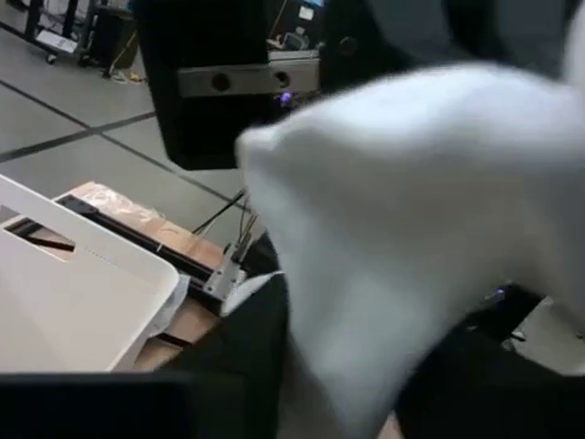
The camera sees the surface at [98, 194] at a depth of 0.77 m.
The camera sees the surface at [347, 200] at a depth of 0.08 m.
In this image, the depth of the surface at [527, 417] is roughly 0.04 m.
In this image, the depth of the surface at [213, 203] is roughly 2.76 m.
